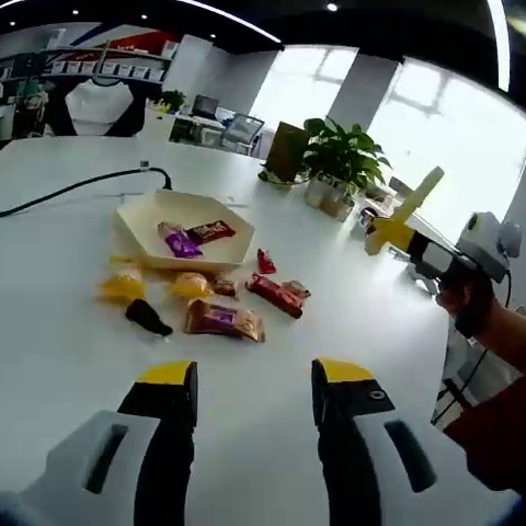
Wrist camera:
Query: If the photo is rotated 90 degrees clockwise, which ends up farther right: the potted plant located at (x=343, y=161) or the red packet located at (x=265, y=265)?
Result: the potted plant
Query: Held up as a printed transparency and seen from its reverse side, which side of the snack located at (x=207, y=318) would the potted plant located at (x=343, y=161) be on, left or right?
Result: left
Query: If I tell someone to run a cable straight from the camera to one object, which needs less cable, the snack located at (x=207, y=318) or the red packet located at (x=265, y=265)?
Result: the snack
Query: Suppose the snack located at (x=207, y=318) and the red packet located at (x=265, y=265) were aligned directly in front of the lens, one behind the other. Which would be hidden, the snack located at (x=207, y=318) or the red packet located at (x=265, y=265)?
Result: the red packet
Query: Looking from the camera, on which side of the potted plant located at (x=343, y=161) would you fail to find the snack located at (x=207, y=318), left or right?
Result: right
